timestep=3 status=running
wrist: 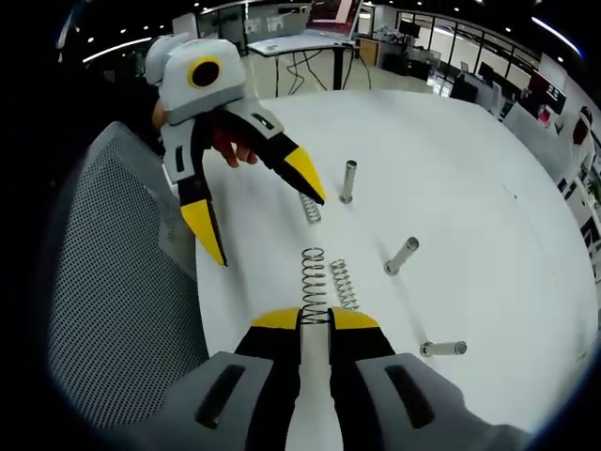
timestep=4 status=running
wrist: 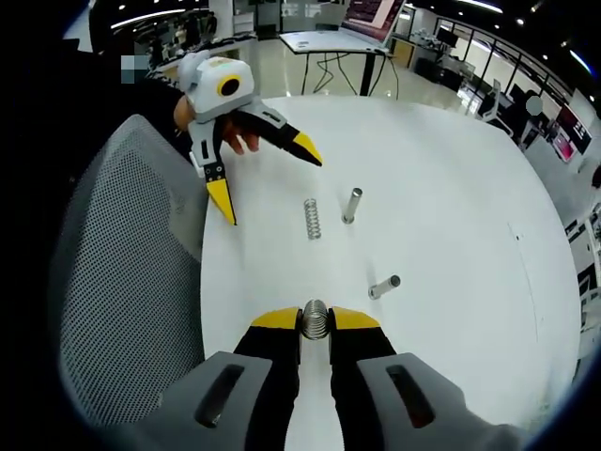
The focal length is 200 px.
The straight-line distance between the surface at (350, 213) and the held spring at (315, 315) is 15.6cm.
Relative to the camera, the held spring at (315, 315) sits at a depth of 11.1cm.
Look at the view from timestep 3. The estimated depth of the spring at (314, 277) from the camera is 19.4cm.
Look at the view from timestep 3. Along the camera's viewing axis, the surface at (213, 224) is 12.8cm out.
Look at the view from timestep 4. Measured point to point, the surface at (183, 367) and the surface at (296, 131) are 33.5cm apart.
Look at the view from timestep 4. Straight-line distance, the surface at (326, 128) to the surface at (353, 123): 6.8cm.
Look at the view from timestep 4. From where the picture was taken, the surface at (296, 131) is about 23.1cm away.
